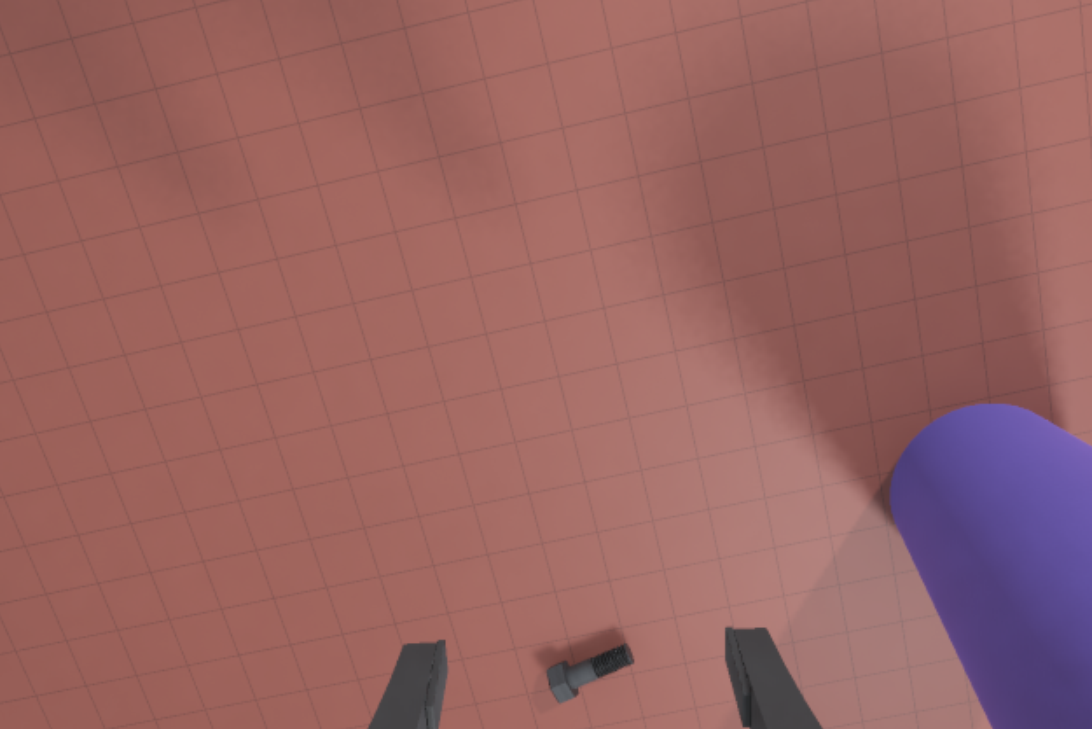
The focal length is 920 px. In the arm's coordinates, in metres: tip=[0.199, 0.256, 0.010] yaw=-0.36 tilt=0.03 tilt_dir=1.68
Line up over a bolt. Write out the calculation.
Bolt: pixel (586, 672)
Where the gripper would land: (580, 433)
Gap right in the image: about -0.001 m
Gap up in the image: about -0.066 m
Image right, in the arm's axes = (cos(yaw), sin(yaw)) = (cos(-0.36), sin(-0.36)) = (0.936, -0.352)
Image up, in the arm's axes = (-sin(yaw), cos(yaw)) = (0.352, 0.936)
Move = gap right * image right + gap up * image up = -0.001 * (0.936, -0.352) + (-0.066) * (0.352, 0.936) = (-0.024, -0.061) m
Goal = tip + move = (0.199, 0.256) + (-0.024, -0.061) = (0.175, 0.195) m
Length of the move = sqrt((-0.024)^2 + (-0.061)^2) = 0.066 m
Lined up before the move (within 0.02 m)? 0.066 >= 0.02, so no
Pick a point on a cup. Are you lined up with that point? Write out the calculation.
Cup: pixel (1056, 590)
Where the gripper would land: (580, 433)
Gap right in the image: about 0.082 m
Gap up in the image: about 0.001 m
Image right, in the arm's axes = (cos(yaw), sin(yaw)) = (cos(-0.36), sin(-0.36)) = (0.936, -0.352)
Image up, in the arm's axes = (-sin(yaw), cos(yaw)) = (0.352, 0.936)
Move = gap right * image right + gap up * image up = 0.082 * (0.936, -0.352) + 0.001 * (0.352, 0.936) = (0.077, -0.028) m
Goal = tip + move = (0.199, 0.256) + (0.077, -0.028) = (0.276, 0.228) m
Length of the move = sqrt(0.077^2 + (-0.028)^2) = 0.082 m
Lined up (within 0.02 m)? 0.082 >= 0.02, so no
